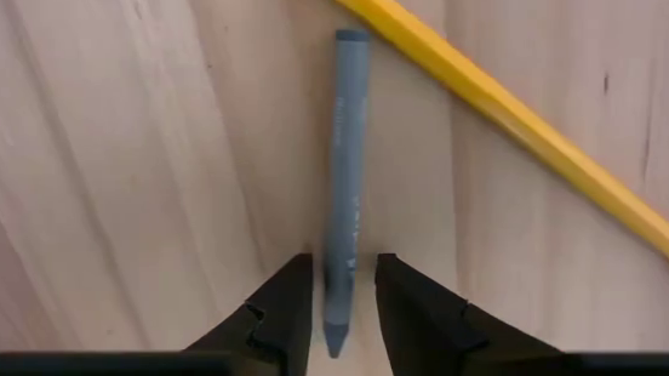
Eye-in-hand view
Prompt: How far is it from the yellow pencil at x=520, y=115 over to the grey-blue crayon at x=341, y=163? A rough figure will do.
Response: I get 4 cm.

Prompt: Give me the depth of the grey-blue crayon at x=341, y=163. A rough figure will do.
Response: Maybe 10 cm.

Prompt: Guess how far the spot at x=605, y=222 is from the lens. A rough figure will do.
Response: Somewhere near 12 cm.

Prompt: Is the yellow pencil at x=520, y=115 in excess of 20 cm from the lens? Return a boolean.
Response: False

